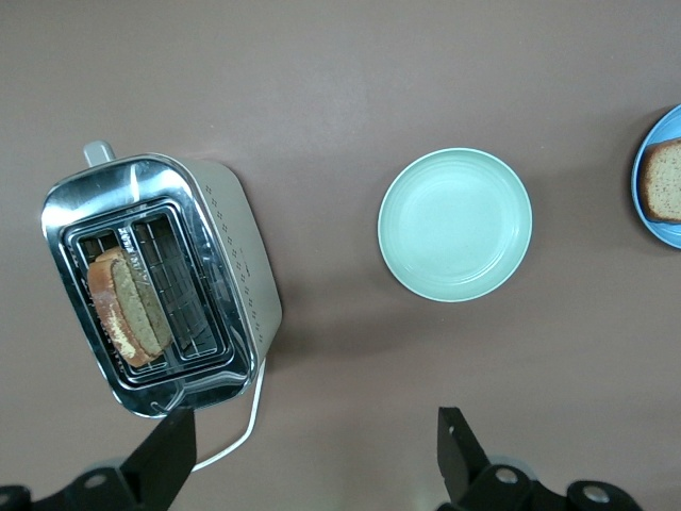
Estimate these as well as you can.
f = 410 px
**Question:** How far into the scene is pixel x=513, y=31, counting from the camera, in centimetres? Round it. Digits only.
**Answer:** 51

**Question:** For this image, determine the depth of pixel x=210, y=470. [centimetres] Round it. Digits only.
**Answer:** 63

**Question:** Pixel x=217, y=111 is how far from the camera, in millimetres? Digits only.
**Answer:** 525

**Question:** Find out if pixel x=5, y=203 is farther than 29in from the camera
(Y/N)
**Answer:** N

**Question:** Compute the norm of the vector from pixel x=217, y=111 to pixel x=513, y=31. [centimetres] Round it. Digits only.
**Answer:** 38

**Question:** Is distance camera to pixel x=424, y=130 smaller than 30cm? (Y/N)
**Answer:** N

